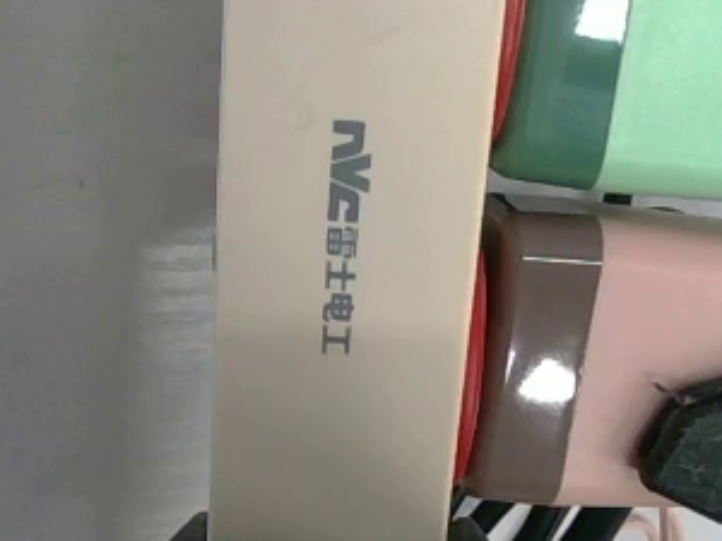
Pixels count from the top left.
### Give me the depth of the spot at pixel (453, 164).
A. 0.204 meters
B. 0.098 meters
B

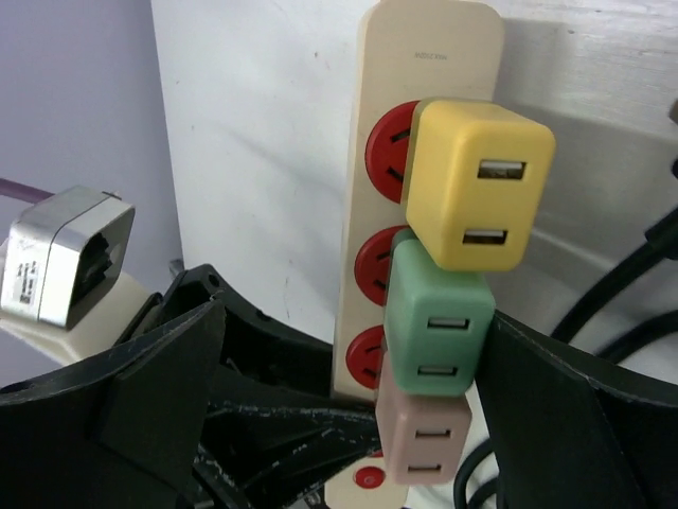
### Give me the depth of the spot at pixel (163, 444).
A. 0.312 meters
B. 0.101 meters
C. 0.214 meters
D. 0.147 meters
B

